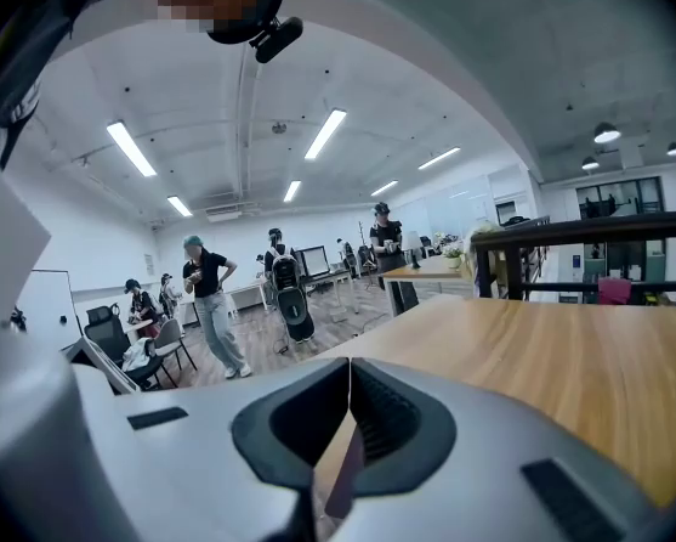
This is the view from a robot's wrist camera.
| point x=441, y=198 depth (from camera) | 4.613 m |
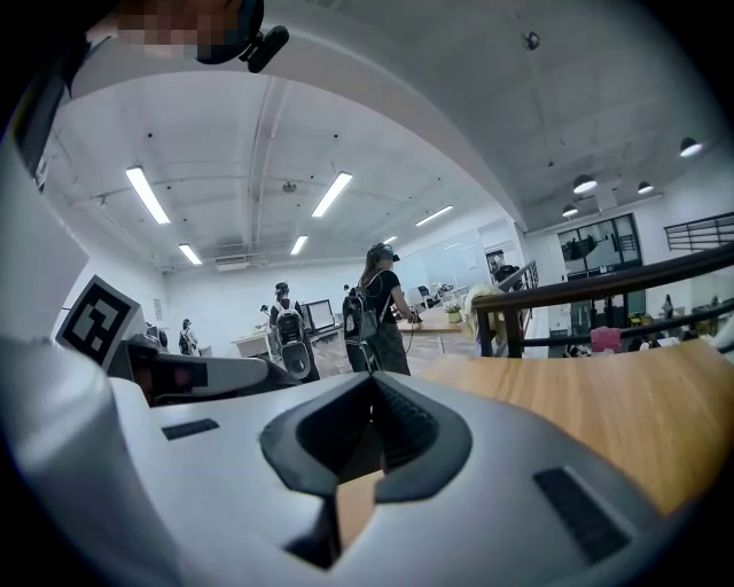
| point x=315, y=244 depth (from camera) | 5.912 m |
